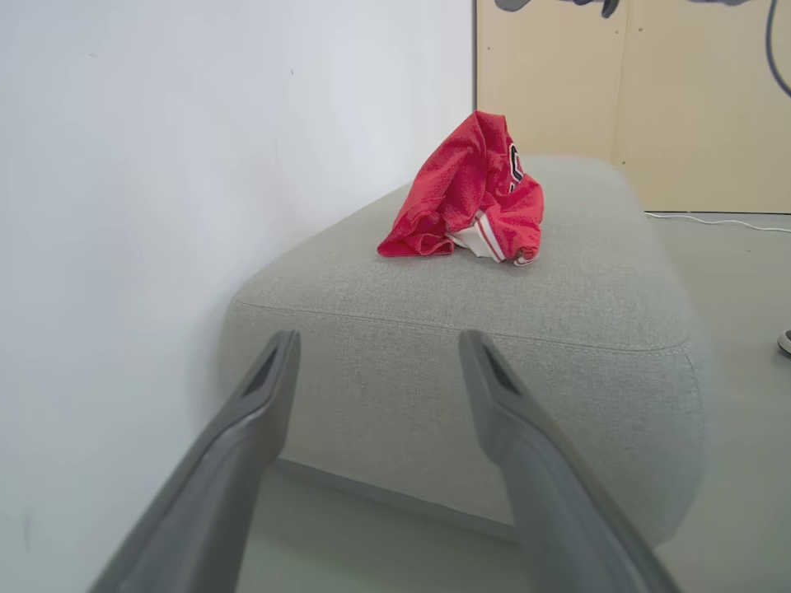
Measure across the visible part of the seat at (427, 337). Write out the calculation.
True size: about 50.3 cm
Edge pixels: (223, 323), (710, 357)
Apparent size = sqrt((710 - 223)^2 + (357 - 323)^2) = 488 px
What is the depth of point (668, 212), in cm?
168.9
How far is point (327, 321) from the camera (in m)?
0.422
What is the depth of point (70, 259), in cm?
38.6
